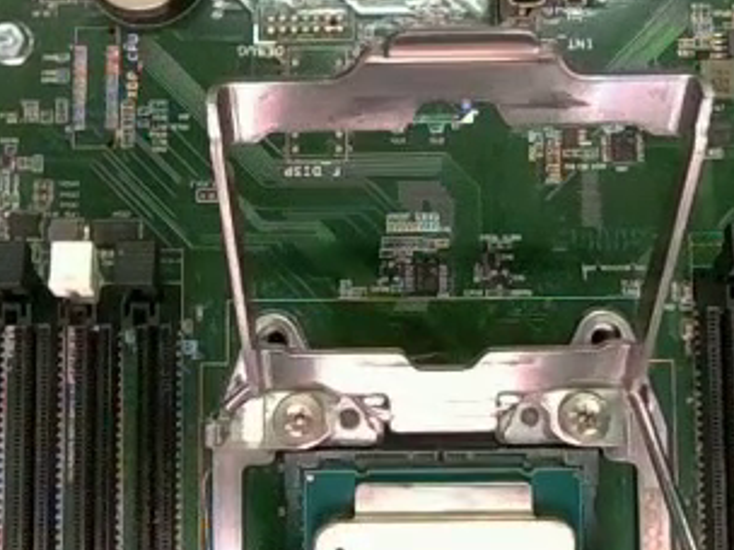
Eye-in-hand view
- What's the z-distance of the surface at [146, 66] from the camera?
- 16.5 cm from the camera.
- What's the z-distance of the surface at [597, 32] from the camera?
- 16.4 cm from the camera.
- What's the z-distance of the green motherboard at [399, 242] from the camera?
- 16.4 cm from the camera.
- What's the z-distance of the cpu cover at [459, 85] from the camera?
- 11.4 cm from the camera.
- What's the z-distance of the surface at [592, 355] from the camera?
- 16.1 cm from the camera.
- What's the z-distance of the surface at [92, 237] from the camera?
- 16.5 cm from the camera.
